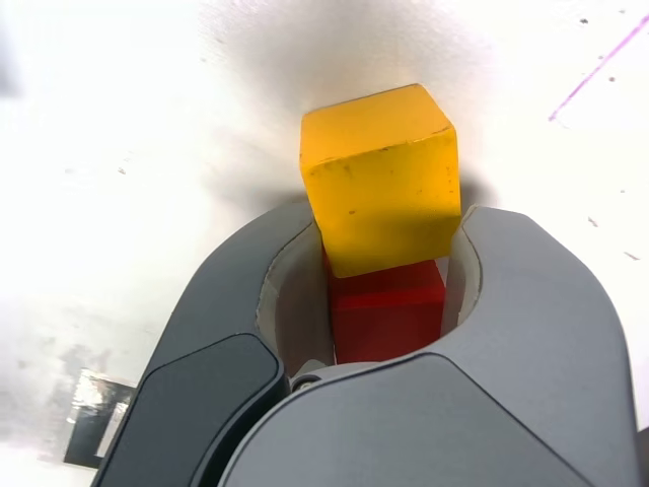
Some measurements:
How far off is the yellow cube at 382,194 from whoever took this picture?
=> 10.1 centimetres
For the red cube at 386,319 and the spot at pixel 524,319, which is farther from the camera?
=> the red cube at 386,319
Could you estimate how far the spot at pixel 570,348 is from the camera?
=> 6.3 centimetres
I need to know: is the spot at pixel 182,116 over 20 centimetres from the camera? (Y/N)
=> N
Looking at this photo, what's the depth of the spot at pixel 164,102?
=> 12.9 centimetres
